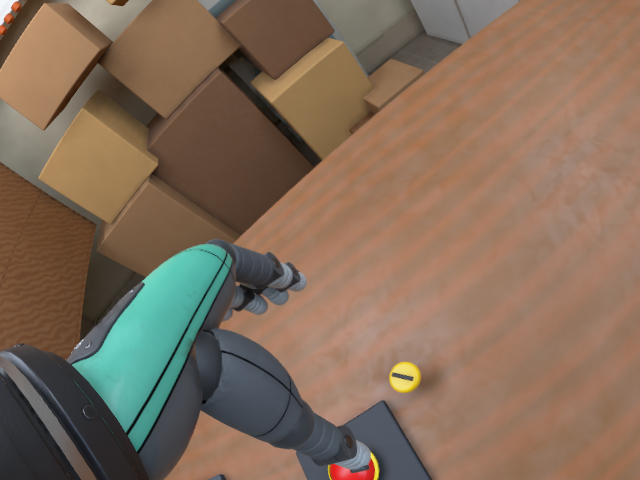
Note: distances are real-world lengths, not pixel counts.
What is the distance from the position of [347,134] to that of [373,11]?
50.90 inches

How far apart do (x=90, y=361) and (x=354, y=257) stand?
45.7cm

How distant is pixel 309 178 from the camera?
66.4cm

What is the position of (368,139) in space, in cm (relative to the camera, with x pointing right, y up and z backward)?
(9.4, 19.5, -62.1)

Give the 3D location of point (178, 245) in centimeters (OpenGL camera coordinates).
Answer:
(-89.7, -3.5, -197.5)

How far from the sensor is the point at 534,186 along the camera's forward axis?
0.39 metres

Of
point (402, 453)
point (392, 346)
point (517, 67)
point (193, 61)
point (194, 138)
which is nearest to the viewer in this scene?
point (402, 453)

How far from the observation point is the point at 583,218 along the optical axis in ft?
1.08

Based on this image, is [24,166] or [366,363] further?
[24,166]

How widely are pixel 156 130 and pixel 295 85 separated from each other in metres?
0.87

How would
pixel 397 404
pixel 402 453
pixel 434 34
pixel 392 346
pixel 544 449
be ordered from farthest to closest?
pixel 434 34 > pixel 392 346 > pixel 397 404 > pixel 402 453 > pixel 544 449

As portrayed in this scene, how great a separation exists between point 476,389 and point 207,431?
0.45 metres

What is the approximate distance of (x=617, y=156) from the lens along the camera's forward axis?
0.32m

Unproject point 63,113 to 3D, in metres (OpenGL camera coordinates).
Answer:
(-1.822, 0.899, -1.744)

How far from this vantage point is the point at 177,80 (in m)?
1.56

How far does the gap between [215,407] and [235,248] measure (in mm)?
76

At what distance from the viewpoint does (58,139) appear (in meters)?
1.83

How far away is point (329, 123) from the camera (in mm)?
1769

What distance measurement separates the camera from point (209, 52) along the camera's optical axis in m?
1.54

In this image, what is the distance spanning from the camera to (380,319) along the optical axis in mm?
436

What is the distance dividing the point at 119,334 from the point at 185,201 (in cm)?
199.1

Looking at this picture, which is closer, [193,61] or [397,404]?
[397,404]

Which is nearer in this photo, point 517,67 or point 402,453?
point 402,453
